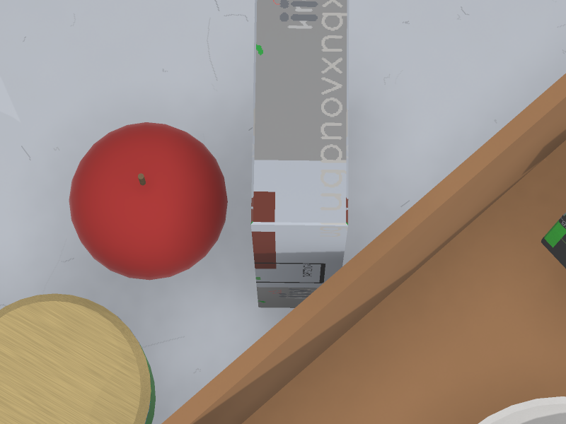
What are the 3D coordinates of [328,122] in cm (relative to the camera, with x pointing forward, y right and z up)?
(63.7, 1.7, 3.3)

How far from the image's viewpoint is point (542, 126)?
0.703 meters

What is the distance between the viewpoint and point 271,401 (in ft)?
2.532

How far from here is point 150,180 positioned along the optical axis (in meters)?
0.733

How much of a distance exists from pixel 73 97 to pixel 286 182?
0.207m

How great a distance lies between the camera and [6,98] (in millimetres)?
809

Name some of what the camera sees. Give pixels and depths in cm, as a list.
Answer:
- box [299, 147]: 63.4 cm

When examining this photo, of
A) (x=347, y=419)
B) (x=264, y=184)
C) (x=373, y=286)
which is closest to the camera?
(x=264, y=184)

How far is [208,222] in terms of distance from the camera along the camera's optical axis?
745 mm

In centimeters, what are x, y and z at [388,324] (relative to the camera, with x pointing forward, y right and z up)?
(78.0, 4.7, -5.0)

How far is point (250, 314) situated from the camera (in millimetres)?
784

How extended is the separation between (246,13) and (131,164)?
0.394ft

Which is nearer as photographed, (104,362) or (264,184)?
(264,184)

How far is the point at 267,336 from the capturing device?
0.660 m

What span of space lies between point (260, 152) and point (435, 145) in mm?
186

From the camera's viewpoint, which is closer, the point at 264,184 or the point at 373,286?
the point at 264,184

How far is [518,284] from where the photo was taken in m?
0.784

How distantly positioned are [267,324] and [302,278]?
0.068 metres
